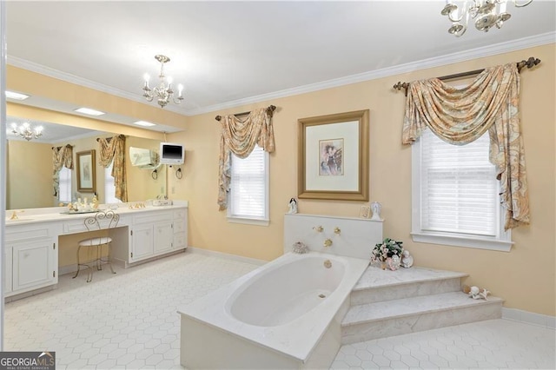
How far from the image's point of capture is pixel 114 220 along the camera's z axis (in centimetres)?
358

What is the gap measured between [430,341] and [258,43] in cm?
312

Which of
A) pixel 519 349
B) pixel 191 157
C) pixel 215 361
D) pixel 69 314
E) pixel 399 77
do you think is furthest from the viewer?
pixel 191 157

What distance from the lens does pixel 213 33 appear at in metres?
2.23

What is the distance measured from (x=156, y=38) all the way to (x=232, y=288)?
2418mm

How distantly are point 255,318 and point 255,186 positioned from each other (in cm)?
206

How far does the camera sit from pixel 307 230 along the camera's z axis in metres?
3.42

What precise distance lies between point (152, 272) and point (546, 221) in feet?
15.4

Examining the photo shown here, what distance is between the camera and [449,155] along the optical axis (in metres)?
2.71

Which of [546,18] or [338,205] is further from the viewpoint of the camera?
[338,205]

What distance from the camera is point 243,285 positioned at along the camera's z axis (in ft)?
7.59

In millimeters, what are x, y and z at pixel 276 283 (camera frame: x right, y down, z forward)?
(-15, 1107, 2758)

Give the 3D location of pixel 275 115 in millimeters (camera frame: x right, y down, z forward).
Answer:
(-33, -1051, 3740)

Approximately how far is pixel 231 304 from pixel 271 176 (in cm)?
210

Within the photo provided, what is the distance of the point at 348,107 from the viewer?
3.22 metres

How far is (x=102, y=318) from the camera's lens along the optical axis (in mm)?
2426

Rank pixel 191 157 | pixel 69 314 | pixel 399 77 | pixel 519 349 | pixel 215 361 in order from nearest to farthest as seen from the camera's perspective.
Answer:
1. pixel 215 361
2. pixel 519 349
3. pixel 69 314
4. pixel 399 77
5. pixel 191 157

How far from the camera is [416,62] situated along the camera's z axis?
2.80 m

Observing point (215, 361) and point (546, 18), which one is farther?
point (546, 18)

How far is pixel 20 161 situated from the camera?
3152 mm

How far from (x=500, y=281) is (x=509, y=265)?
0.62 feet

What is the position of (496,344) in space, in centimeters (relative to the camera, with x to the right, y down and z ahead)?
(183, 134, 206)

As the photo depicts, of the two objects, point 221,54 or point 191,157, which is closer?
point 221,54
